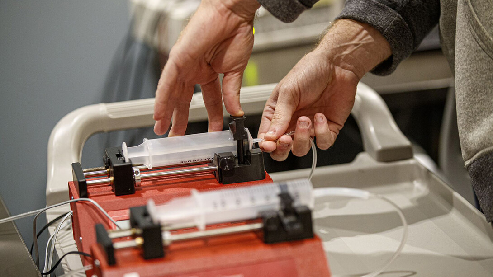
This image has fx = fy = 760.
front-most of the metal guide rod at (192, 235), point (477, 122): The metal guide rod at (192, 235).
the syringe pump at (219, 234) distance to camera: 684 millimetres.
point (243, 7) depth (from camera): 927 millimetres.
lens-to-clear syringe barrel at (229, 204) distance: 684 millimetres.
